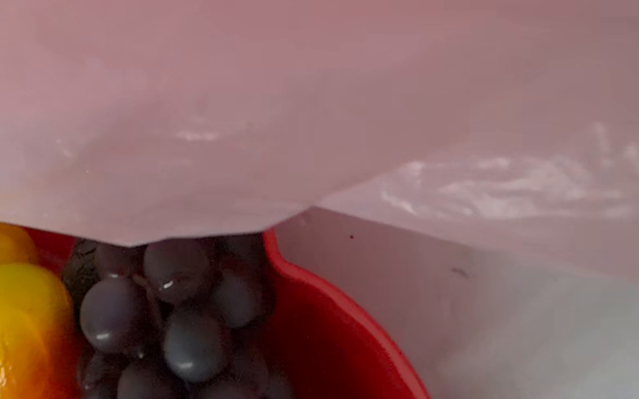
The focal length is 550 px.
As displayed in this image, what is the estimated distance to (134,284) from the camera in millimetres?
140

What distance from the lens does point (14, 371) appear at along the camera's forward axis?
5.80 inches

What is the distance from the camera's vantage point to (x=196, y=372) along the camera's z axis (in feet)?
0.436

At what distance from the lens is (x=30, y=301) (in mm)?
152

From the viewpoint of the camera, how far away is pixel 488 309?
0.179 meters

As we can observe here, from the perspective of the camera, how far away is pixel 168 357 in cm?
13.4

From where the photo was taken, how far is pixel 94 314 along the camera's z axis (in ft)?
0.451

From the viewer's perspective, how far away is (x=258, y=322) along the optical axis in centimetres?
14.7
